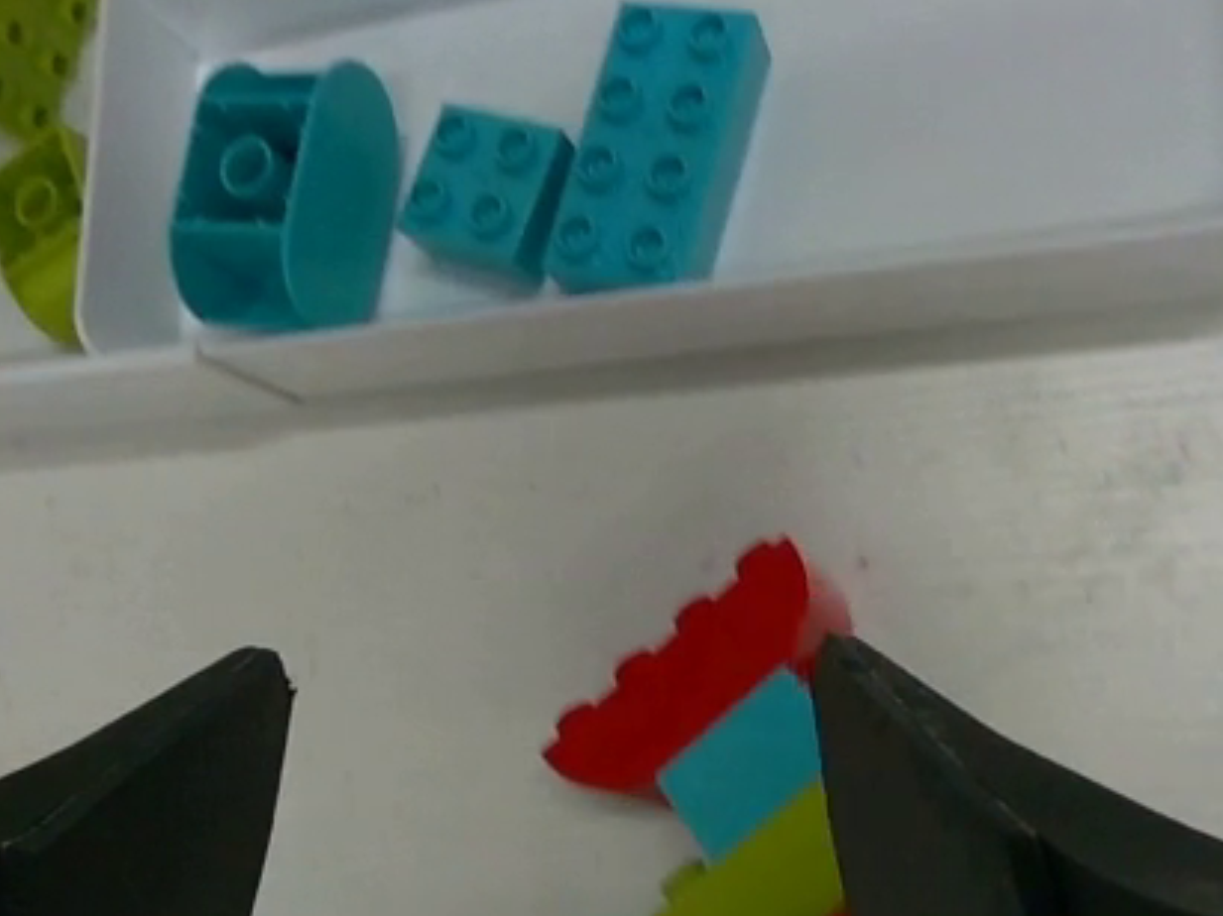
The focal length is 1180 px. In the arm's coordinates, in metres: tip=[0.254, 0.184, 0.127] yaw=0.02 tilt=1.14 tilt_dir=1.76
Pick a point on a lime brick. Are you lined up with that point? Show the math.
Lime brick: pixel (19, 4)
Going straight down, the gripper lands at: (699, 708)
Offset right in the picture: about -0.181 m
Offset up in the picture: about 0.195 m
Picture right, in the arm's axes = (cos(yaw), sin(yaw)) = (cos(0.02), sin(0.02)) = (1.000, 0.020)
Picture up, in the arm's axes = (-sin(yaw), cos(yaw)) = (-0.020, 1.000)
Move = offset right * picture right + offset up * picture up = -0.181 * (1.000, 0.020) + 0.195 * (-0.020, 1.000) = (-0.185, 0.191) m
Goal = tip + move = (0.254, 0.184) + (-0.185, 0.191) = (0.069, 0.375) m
Distance to move = sqrt((-0.185)^2 + 0.191^2) = 0.266 m
Lined up (within 0.02 m)? 0.266 >= 0.02, so no
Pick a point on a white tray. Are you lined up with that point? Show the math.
White tray: pixel (1063, 19)
Going straight down, the gripper lands at: (699, 708)
Offset right in the picture: about 0.077 m
Offset up in the picture: about 0.140 m
Picture right, in the arm's axes = (cos(yaw), sin(yaw)) = (cos(0.02), sin(0.02)) = (1.000, 0.020)
Picture up, in the arm's axes = (-sin(yaw), cos(yaw)) = (-0.020, 1.000)
Move = offset right * picture right + offset up * picture up = 0.077 * (1.000, 0.020) + 0.140 * (-0.020, 1.000) = (0.074, 0.142) m
Goal = tip + move = (0.254, 0.184) + (0.074, 0.142) = (0.328, 0.326) m
Distance to move = sqrt(0.074^2 + 0.142^2) = 0.160 m
Lined up (within 0.02 m)? 0.160 >= 0.02, so no
